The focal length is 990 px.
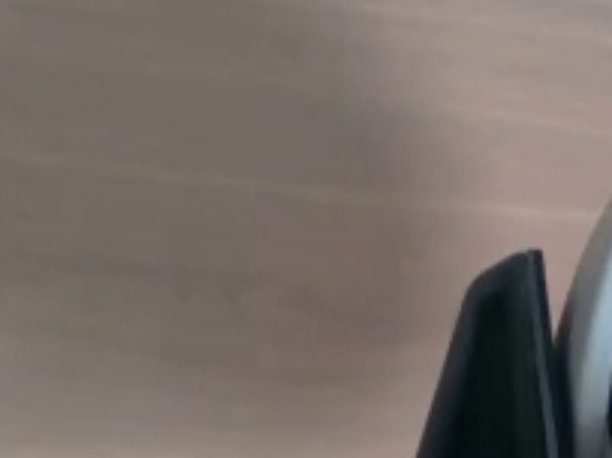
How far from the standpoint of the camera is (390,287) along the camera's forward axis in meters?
0.33

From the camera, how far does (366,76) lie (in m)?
0.37

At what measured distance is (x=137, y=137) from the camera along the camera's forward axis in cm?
33.9

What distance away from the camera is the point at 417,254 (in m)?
0.34

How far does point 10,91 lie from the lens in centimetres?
33.8

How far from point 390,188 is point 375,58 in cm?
5.3

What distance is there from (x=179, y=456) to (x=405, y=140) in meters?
0.14

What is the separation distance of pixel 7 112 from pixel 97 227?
0.05 m

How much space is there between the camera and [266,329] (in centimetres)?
31.7

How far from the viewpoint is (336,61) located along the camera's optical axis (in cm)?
36.8

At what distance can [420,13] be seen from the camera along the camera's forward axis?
38.5cm

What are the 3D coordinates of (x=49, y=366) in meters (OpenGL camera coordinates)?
(-0.072, -0.041, -0.301)

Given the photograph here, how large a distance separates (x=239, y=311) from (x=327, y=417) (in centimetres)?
4.3

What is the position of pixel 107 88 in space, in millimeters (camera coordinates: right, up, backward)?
(-62, 44, -345)

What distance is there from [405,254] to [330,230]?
27mm

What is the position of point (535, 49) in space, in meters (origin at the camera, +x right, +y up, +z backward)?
(0.091, 0.071, -0.389)

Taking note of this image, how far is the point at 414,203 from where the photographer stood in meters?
0.35
